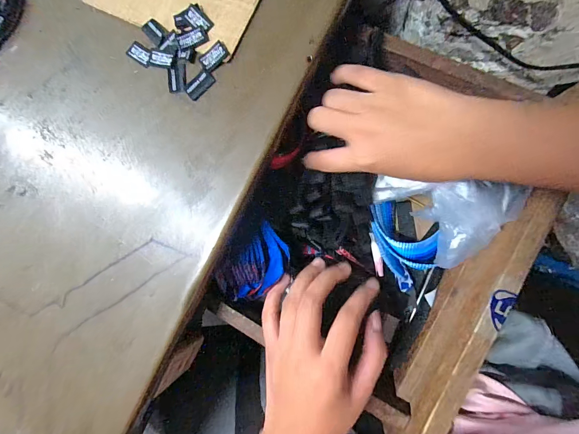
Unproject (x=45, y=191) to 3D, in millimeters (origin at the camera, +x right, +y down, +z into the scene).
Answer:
(-211, -23, 289)

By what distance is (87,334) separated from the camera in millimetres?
282

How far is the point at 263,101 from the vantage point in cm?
25.3

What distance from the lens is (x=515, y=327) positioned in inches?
12.48

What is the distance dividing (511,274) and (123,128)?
0.330m

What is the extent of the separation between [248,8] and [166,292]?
0.240m

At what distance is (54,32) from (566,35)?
440 mm

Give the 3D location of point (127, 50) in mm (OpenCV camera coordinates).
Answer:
(-139, -144, 277)

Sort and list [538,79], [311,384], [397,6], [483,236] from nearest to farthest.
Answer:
[311,384] → [483,236] → [538,79] → [397,6]

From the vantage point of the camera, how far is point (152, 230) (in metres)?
0.269

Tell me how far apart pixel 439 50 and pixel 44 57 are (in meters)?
0.390

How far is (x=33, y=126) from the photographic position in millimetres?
294

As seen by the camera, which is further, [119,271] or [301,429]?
[119,271]

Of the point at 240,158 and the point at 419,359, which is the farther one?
the point at 419,359

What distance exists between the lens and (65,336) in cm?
28.5

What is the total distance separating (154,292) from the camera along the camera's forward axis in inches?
10.59

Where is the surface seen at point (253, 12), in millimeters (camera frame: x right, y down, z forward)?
(-29, -168, 256)

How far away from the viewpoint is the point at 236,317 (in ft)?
0.987

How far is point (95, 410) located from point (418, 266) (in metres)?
0.300

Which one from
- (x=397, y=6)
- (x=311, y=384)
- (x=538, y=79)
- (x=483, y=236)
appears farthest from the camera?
(x=397, y=6)

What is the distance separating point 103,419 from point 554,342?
421 mm

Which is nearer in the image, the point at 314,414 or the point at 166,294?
the point at 314,414

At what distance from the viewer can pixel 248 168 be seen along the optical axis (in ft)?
0.825
